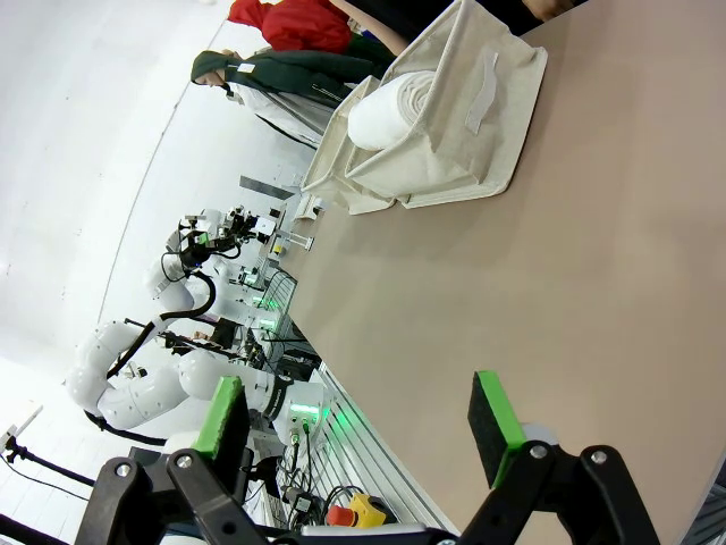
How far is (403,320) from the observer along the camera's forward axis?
553 mm

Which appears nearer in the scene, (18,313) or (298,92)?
(298,92)

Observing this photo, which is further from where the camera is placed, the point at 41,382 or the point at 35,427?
the point at 41,382

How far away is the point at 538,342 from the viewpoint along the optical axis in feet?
1.056

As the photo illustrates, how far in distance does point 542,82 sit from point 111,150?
4775 millimetres

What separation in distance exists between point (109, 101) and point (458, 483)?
16.840ft

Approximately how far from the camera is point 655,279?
234mm

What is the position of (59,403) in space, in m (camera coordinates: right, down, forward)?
(-3.289, 1.325, 3.423)

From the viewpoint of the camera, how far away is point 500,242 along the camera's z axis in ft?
1.361

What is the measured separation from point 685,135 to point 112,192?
485.7 centimetres

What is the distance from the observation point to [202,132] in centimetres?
423.8

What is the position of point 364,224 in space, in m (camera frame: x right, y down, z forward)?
(0.001, -0.118, 0.848)

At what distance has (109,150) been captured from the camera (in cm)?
385.8

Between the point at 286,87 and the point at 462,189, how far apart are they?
1.584m

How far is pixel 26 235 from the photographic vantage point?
11.568 feet

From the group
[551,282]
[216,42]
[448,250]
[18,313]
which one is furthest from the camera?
[216,42]

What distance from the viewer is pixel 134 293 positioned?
406.6 cm
